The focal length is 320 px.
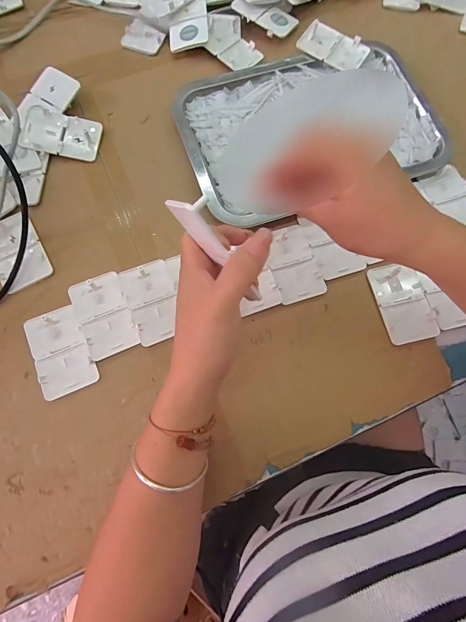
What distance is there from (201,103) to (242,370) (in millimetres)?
333

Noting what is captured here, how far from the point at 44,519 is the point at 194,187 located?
362 millimetres

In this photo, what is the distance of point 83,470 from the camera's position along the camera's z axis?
29.0cm

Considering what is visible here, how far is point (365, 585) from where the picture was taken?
0.17 m

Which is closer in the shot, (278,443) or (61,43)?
(278,443)

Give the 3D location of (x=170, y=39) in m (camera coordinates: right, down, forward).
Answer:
(-0.084, -0.367, 0.427)

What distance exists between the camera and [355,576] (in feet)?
0.59

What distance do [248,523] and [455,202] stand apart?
48.8 centimetres

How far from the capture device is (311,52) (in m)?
0.41

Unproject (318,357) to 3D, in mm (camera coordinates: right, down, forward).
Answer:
(88, 48, 325)

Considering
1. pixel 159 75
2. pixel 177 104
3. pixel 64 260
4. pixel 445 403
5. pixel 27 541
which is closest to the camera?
pixel 27 541

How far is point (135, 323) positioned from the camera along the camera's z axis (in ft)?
1.05

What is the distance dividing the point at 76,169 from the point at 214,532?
0.51m

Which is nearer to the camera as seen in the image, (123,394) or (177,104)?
(123,394)

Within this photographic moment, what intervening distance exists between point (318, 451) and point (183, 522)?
0.14m

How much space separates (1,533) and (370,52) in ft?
2.21

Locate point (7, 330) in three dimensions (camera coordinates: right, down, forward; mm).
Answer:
(-230, 20, 322)

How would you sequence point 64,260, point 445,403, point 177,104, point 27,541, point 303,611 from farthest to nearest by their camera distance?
point 445,403
point 177,104
point 64,260
point 27,541
point 303,611

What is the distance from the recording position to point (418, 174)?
1.263 feet

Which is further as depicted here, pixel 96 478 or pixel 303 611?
pixel 96 478

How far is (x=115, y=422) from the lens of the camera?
303mm

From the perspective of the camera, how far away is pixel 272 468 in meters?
0.30

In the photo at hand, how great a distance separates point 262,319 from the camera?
334mm
